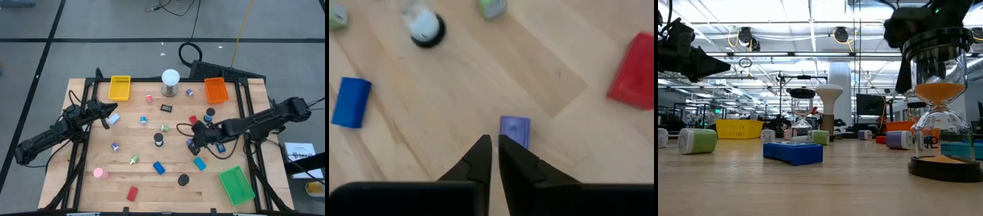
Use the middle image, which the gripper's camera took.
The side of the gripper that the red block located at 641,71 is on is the right.
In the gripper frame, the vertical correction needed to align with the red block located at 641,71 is 1.1 in up.
